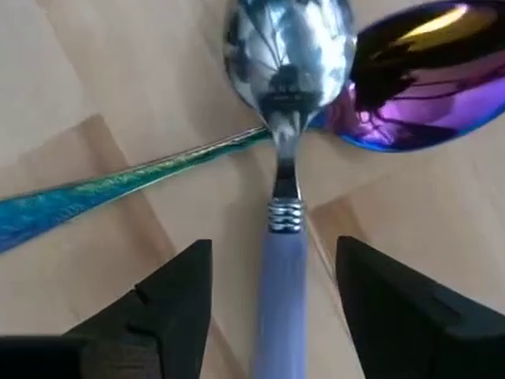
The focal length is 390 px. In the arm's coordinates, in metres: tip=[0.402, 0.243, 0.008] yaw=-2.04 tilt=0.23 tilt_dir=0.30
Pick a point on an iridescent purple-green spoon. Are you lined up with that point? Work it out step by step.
Iridescent purple-green spoon: at (458, 56)
Spot straight below the gripper: (277, 253)
Gap right in the picture ≈ 0.043 m
Gap up in the picture ≈ 0.053 m
Picture right, in the arm's axes = (cos(yaw), sin(yaw)) = (cos(-2.04), sin(-2.04)) = (-0.452, -0.892)
Picture up, in the arm's axes = (-sin(yaw), cos(yaw)) = (0.892, -0.452)
Move = gap right · picture right + gap up · picture up = 0.043 · (-0.452, -0.892) + 0.053 · (0.892, -0.452) = (0.028, -0.062) m
Goal = tip + move = (0.402, 0.243) + (0.028, -0.062) = (0.430, 0.181) m
Distance to move = √(0.028² + (-0.062)²) = 0.068 m
Lined up (within 0.02 m)? 0.068 ≥ 0.02, so no
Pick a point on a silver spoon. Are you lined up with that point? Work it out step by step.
Silver spoon: at (288, 47)
Spot straight below the gripper: (277, 253)
Gap right in the picture ≈ 0.002 m
Gap up in the picture ≈ 0.055 m
Picture right, in the arm's axes = (cos(yaw), sin(yaw)) = (cos(-2.04), sin(-2.04)) = (-0.452, -0.892)
Picture up, in the arm's axes = (-sin(yaw), cos(yaw)) = (0.892, -0.452)
Move = gap right · picture right + gap up · picture up = 0.002 · (-0.452, -0.892) + 0.055 · (0.892, -0.452) = (0.048, -0.027) m
Goal = tip + move = (0.402, 0.243) + (0.048, -0.027) = (0.450, 0.216) m
Distance to move = √(0.048² + (-0.027)²) = 0.055 m
Lined up (within 0.02 m)? 0.055 ≥ 0.02, so no
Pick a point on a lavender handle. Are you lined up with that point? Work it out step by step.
Lavender handle: at (281, 344)
Spot straight below the gripper: (277, 253)
Gap right in the picture ≈ 0.002 m
Gap up in the picture ≈ -0.029 m
Picture right, in the arm's axes = (cos(yaw), sin(yaw)) = (cos(-2.04), sin(-2.04)) = (-0.452, -0.892)
Picture up, in the arm's axes = (-sin(yaw), cos(yaw)) = (0.892, -0.452)
Move = gap right · picture right + gap up · picture up = 0.002 · (-0.452, -0.892) + (-0.029) · (0.892, -0.452) = (-0.027, 0.011) m
Goal = tip + move = (0.402, 0.243) + (-0.027, 0.011) = (0.375, 0.254) m
Distance to move = √((-0.027)² + 0.011²) = 0.029 m
Lined up (within 0.02 m)? 0.029 ≥ 0.02, so no
